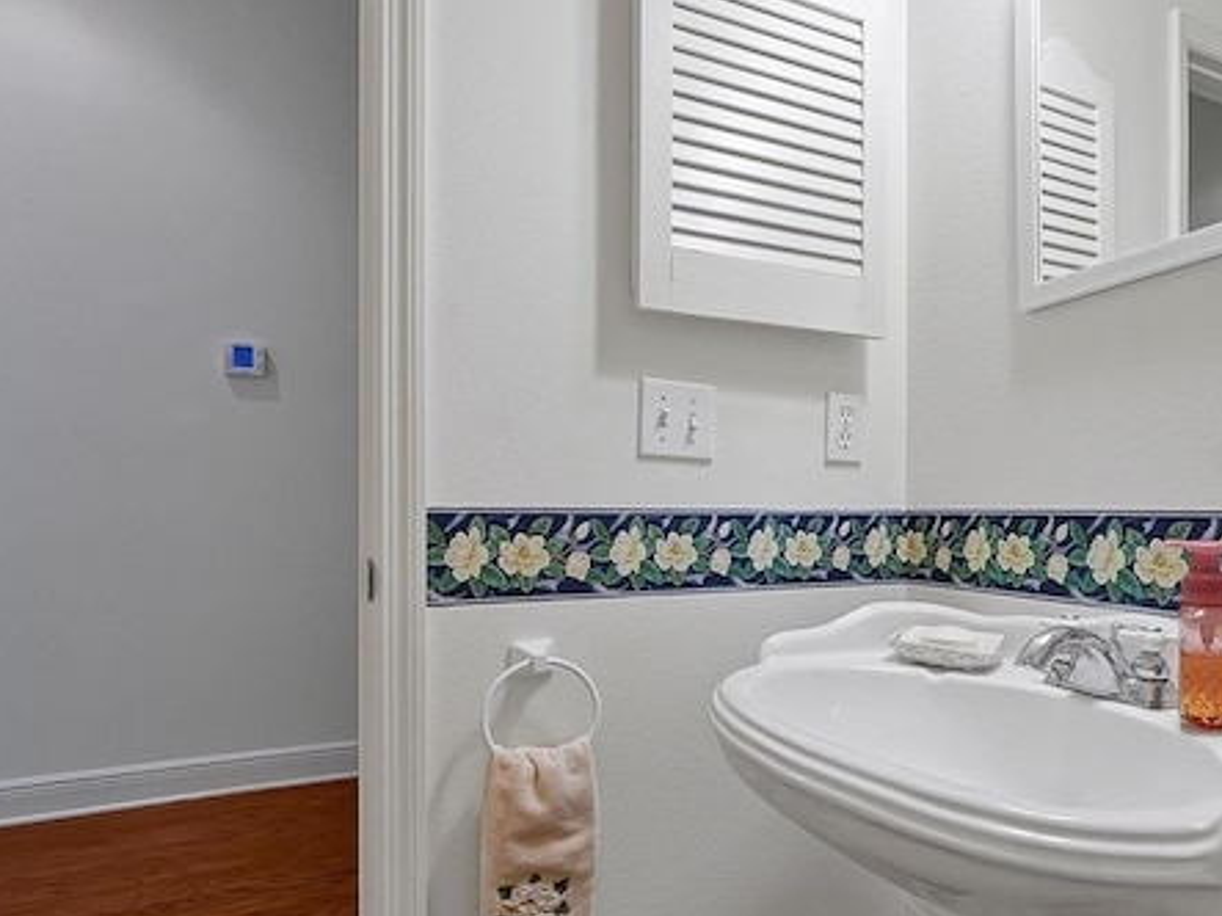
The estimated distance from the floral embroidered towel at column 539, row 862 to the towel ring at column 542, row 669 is 0.24 metres.
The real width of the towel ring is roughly 0.14 metres.
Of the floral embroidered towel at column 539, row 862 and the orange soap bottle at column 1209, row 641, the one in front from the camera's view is the orange soap bottle.
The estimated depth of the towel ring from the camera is 1.26 metres.
